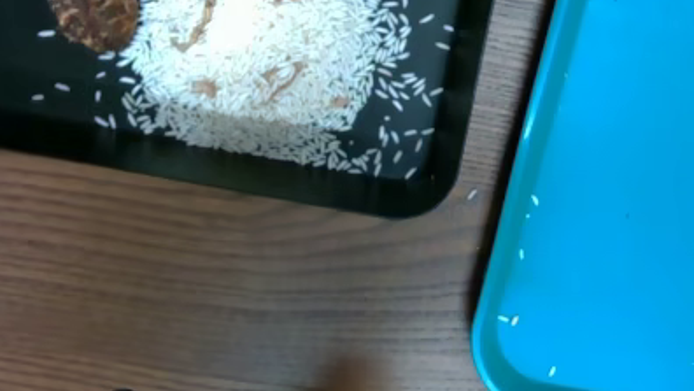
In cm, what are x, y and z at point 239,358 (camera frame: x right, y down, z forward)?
(-5.5, 8.6, 30.5)

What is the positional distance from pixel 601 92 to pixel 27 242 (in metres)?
0.289

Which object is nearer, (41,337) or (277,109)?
(277,109)

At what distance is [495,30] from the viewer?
0.851 feet

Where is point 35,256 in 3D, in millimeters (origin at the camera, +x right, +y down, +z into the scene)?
(-152, 31, 302)

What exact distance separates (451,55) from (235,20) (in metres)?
0.097

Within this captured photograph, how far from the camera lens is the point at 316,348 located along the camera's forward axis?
300mm

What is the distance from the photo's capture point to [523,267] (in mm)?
279

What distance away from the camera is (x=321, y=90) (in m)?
0.268

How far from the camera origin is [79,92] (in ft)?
0.915

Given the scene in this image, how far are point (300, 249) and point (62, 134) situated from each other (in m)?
0.121

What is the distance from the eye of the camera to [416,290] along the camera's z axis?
289 millimetres

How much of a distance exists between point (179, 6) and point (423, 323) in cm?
18.9

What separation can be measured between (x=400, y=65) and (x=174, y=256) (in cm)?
14.6

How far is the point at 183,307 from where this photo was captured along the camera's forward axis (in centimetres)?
30.1

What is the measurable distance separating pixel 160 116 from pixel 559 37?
186mm

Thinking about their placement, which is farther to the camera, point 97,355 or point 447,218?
point 97,355

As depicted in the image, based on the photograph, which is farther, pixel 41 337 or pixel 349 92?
pixel 41 337

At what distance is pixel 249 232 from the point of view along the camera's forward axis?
0.950 feet

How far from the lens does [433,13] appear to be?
0.258 meters

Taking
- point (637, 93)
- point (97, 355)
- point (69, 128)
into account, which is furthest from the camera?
point (97, 355)

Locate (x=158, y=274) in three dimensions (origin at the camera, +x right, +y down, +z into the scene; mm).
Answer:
(-93, 40, 298)

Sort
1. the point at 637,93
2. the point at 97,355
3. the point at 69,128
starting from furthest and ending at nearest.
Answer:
the point at 97,355, the point at 69,128, the point at 637,93
